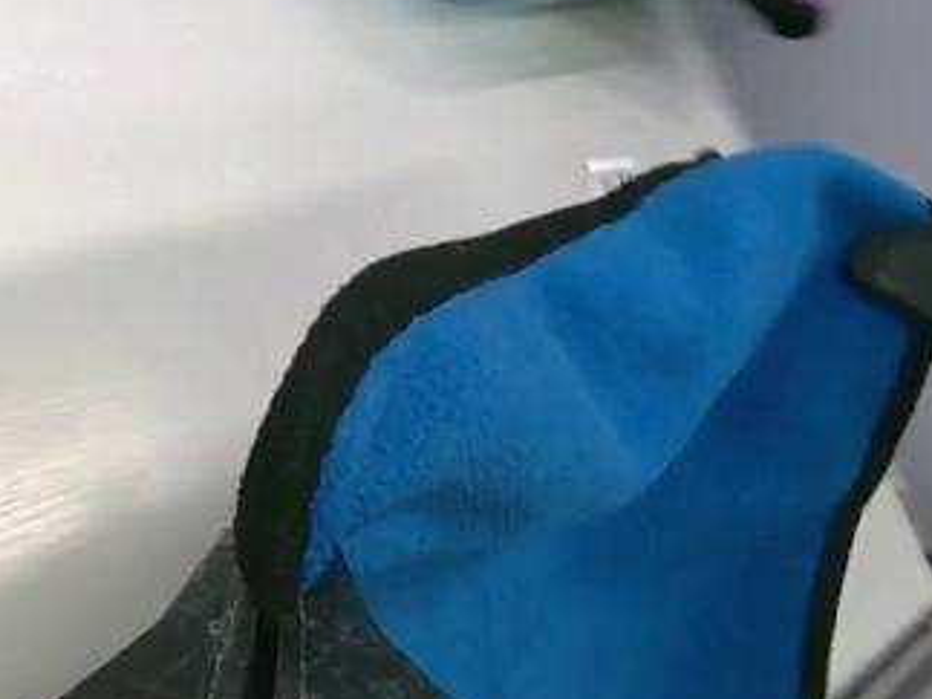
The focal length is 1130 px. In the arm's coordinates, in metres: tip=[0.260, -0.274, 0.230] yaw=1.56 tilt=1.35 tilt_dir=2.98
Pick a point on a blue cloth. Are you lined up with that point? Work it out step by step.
Blue cloth: pixel (526, 460)
Spot straight below the gripper: (281, 555)
Gap right in the image ≈ 0.038 m
Gap up in the image ≈ 0.019 m
Image right, in the arm's axes = (cos(yaw), sin(yaw)) = (cos(1.56), sin(1.56)) = (0.011, 1.000)
Image up, in the arm's axes = (-sin(yaw), cos(yaw)) = (-1.000, 0.011)
Move = gap right * image right + gap up * image up = 0.038 * (0.011, 1.000) + 0.019 * (-1.000, 0.011) = (-0.019, 0.038) m
New position = tip + move = (0.260, -0.274) + (-0.019, 0.038) = (0.241, -0.236) m
Length of the move = sqrt((-0.019)^2 + 0.038^2) = 0.042 m
Lined up (within 0.02 m)? 0.042 >= 0.02, so no
